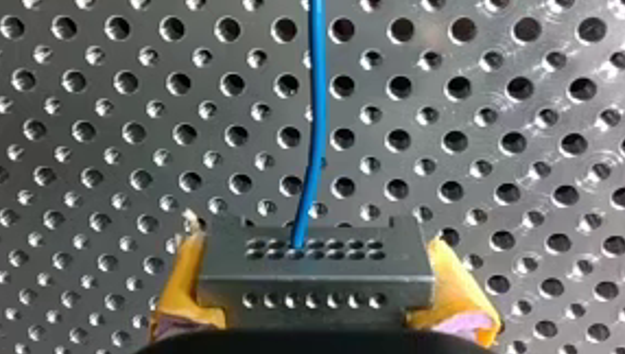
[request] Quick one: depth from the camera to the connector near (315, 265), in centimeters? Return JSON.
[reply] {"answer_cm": 11.8}
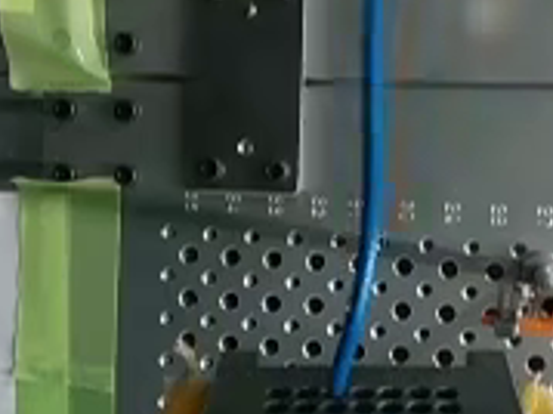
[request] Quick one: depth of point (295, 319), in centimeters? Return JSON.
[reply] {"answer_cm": 42.1}
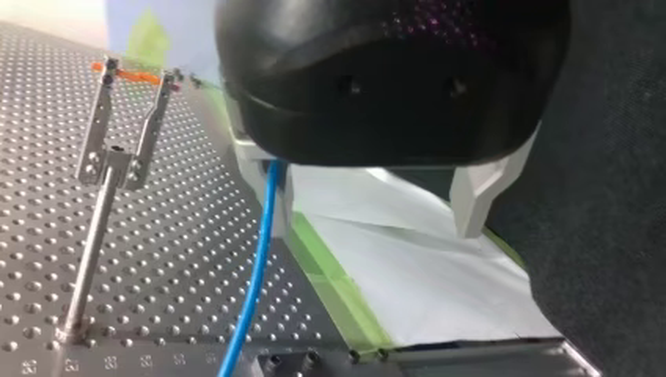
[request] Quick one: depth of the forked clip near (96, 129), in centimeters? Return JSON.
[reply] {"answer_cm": 22.3}
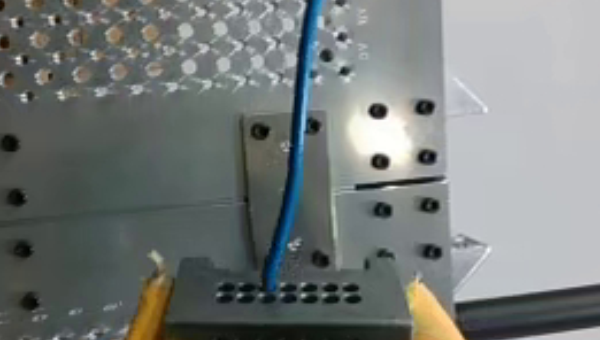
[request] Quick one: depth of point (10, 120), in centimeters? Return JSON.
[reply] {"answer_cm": 38.2}
